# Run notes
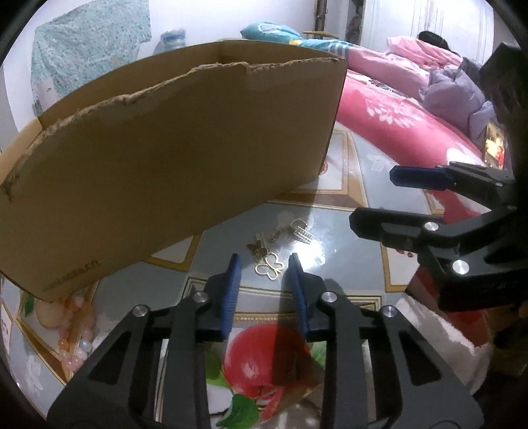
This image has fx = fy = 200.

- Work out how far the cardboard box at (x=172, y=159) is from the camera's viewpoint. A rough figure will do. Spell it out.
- ninety-one millimetres
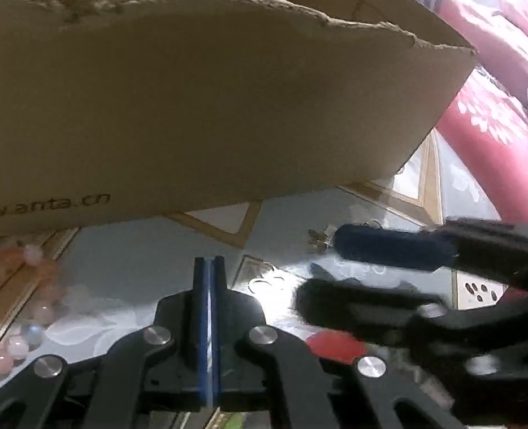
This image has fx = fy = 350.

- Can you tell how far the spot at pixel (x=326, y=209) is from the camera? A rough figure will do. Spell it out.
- two hundred four millimetres
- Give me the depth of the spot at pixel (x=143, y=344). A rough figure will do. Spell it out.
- seventy-six millimetres
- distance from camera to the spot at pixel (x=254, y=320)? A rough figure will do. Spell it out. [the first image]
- one hundred seven millimetres
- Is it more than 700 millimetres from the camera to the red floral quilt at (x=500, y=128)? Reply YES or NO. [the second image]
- NO
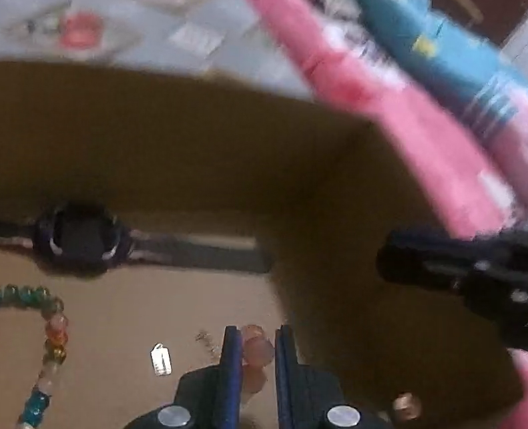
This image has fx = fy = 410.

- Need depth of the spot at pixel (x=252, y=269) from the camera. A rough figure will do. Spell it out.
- two hundred ninety-nine millimetres
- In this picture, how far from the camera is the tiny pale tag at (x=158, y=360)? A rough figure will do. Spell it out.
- two hundred twenty-three millimetres
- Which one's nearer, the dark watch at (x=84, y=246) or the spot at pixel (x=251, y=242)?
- the dark watch at (x=84, y=246)
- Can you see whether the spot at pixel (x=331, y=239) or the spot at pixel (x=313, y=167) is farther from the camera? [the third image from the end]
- the spot at pixel (x=313, y=167)
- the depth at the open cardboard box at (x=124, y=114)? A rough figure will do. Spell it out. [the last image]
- two hundred seventeen millimetres
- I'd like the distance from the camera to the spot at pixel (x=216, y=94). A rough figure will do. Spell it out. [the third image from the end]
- eighty millimetres
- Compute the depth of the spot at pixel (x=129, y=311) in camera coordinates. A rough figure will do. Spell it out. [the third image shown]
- two hundred thirty-four millimetres
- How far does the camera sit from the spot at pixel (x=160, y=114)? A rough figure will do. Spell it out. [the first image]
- seventy-one millimetres
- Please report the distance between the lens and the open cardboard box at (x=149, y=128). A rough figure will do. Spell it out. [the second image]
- one hundred eleven millimetres
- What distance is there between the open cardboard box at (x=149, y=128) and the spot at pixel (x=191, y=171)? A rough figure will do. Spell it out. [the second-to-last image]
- thirty-four millimetres
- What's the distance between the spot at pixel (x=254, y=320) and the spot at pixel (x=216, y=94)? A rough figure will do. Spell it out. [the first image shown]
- one hundred twenty-two millimetres
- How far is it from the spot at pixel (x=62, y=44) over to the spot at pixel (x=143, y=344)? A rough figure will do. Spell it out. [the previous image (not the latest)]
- seventy-nine millimetres
